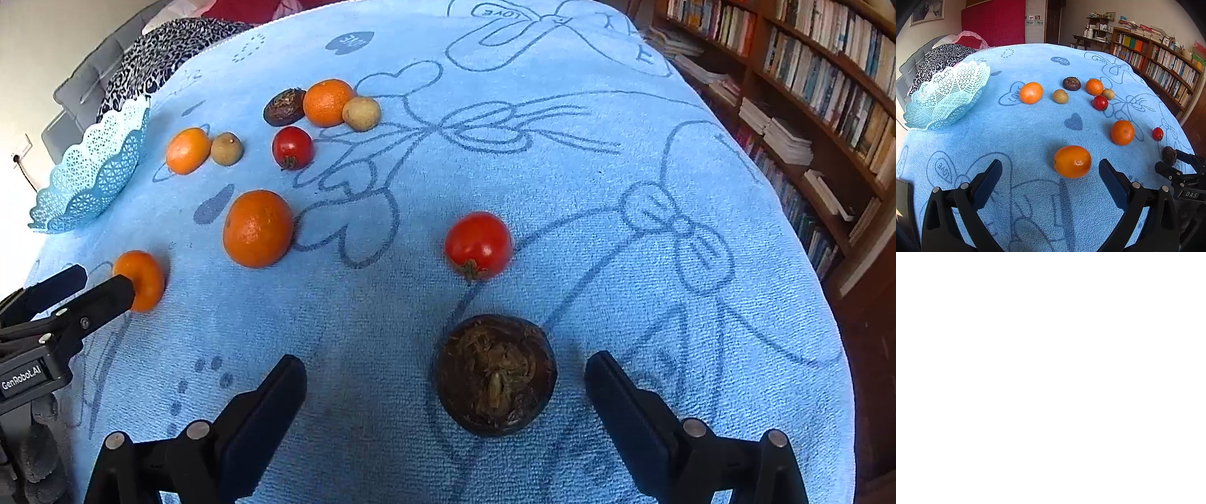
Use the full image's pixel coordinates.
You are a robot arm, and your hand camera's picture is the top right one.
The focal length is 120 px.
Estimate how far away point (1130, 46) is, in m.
1.20
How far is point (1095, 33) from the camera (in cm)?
191.5
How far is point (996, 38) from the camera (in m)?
2.29
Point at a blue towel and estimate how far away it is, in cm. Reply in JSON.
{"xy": [1022, 126], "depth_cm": 17.3}
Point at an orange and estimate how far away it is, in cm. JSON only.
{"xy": [1072, 161], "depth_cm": 11.3}
